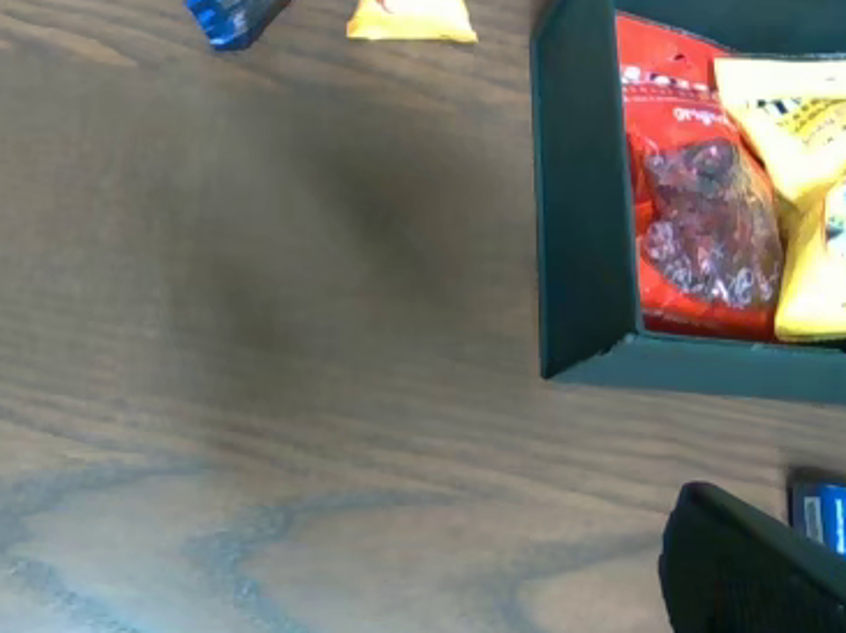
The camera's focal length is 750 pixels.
Relative to the gripper, the red bag near (710, 257) is on the right.
As viewed by the camera, the gripper fingers sit, relative to the dark blue snack packet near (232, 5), on the right.
Sideways direction for the yellow bag near (412, 10) to reach alignment with the gripper, in image terms: left.
The vertical direction in the picture that takes the yellow bag near (412, 10) to the red bag near (710, 257) is down.
